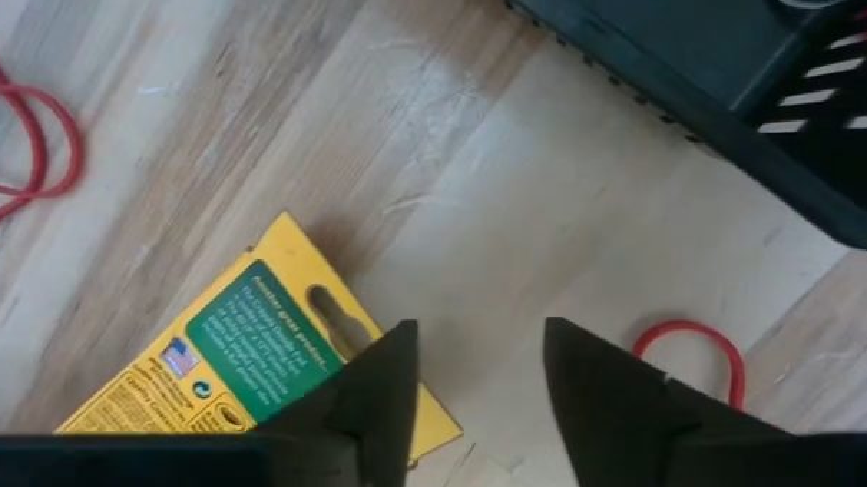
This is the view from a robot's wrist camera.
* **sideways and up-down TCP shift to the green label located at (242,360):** Left: 6.2cm, down: 1.0cm.
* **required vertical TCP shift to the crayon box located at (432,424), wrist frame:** Down: 2.8cm.
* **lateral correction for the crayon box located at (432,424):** Left.
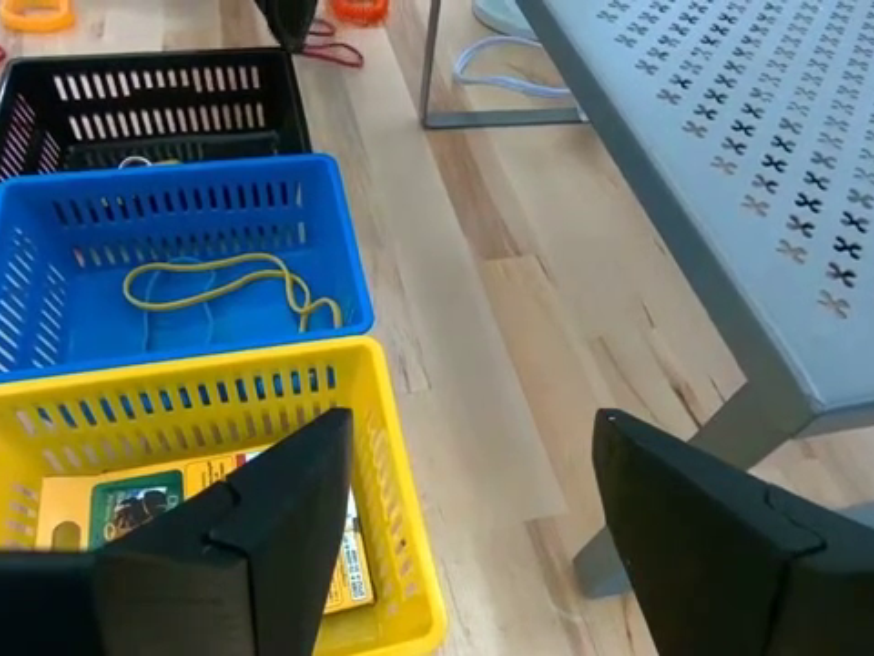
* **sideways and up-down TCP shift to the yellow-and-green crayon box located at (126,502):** Left: 12.3cm, down: 8.6cm.
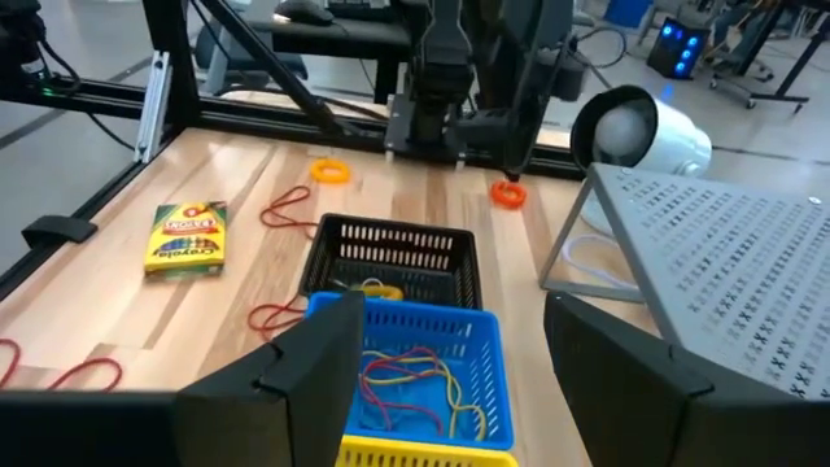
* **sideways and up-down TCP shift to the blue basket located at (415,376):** Left: 1.0cm, down: 17.9cm.
